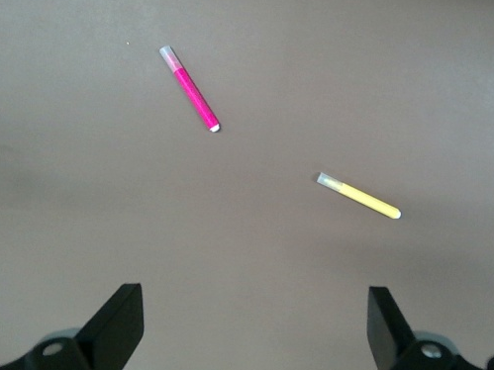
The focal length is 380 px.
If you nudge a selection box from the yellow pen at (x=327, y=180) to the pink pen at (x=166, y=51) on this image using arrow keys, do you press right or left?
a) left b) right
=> a
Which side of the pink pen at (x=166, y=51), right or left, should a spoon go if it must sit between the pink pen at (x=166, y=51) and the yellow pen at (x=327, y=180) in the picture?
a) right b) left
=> a
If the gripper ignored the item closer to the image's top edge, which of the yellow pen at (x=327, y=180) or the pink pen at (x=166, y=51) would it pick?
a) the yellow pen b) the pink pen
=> a
